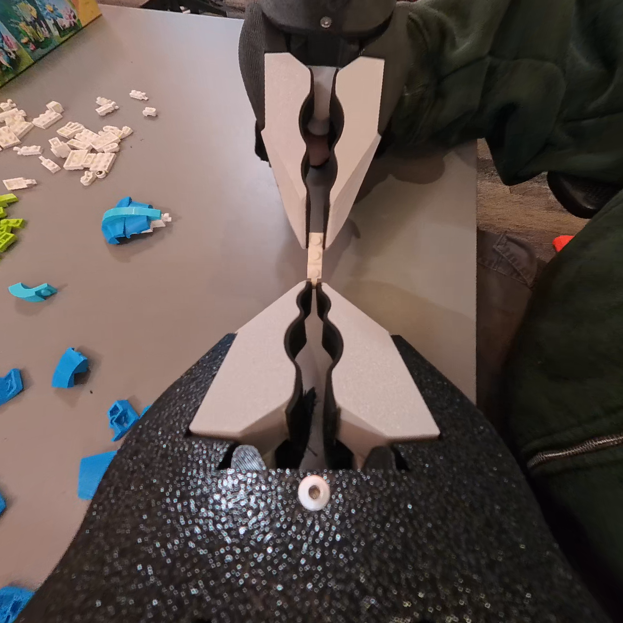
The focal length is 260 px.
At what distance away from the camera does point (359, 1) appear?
13.6 cm

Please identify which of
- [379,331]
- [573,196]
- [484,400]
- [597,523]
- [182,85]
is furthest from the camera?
[182,85]

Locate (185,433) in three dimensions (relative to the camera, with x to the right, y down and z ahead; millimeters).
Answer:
(-31, 30, 64)

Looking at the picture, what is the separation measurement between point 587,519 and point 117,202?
1.365 feet

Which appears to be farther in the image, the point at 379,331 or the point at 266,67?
the point at 266,67

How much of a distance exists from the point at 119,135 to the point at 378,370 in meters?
0.344

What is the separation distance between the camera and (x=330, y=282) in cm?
19.3

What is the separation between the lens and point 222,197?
23.1cm

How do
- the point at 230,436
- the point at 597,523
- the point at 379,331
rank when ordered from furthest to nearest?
the point at 597,523
the point at 379,331
the point at 230,436

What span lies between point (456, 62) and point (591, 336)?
0.744 feet

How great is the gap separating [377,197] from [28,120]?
0.385m

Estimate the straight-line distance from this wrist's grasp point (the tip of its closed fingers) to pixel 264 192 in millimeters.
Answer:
129

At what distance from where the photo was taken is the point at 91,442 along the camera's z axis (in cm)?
14.7

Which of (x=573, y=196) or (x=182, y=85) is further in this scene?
(x=182, y=85)

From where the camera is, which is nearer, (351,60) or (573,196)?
(351,60)

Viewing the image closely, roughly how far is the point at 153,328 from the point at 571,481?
303 millimetres

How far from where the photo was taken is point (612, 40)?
8.04 inches

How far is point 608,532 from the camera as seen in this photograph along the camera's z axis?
0.153 meters

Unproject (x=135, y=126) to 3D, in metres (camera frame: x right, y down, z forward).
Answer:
(-0.187, -0.196, 0.278)

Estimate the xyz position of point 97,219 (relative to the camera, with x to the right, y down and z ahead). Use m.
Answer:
(-0.180, -0.078, 0.220)

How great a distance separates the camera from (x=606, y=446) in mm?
166

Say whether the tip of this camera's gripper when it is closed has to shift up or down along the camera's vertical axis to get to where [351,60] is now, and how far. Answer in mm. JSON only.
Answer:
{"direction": "up", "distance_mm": 123}

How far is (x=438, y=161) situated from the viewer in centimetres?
25.0

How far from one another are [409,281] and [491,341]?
0.154m

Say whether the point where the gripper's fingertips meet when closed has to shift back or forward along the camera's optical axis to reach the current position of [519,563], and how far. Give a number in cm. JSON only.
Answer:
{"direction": "back", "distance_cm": 11.1}

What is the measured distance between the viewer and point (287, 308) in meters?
0.110

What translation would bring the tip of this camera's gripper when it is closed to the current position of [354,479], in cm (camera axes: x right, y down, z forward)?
(0.8, 4.8, -10.0)
